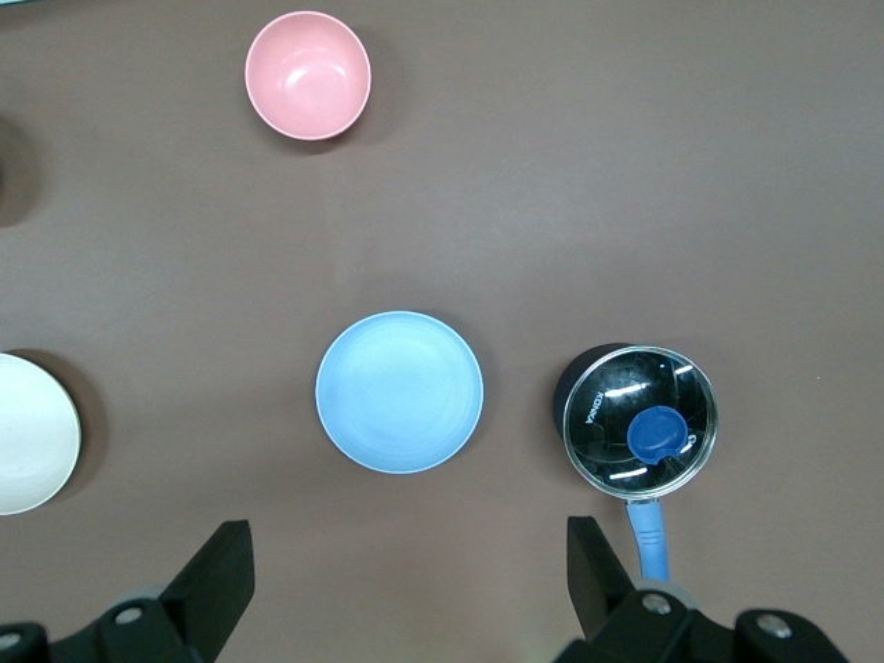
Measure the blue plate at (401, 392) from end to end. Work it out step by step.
Physical size ≈ 20.2 cm
Edge pixels: (315, 392), (484, 392)
Size in pixels = 484 - 315 = 169 px
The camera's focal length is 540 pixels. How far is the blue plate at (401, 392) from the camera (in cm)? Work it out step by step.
Depth = focal length × physical size / size in pixels = 540 × 20.2 / 169 = 64.5 cm
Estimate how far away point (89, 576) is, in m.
0.67
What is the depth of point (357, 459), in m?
0.65
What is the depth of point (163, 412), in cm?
65.4
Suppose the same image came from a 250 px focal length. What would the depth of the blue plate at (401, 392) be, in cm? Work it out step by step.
Depth = focal length × physical size / size in pixels = 250 × 20.2 / 169 = 29.9 cm
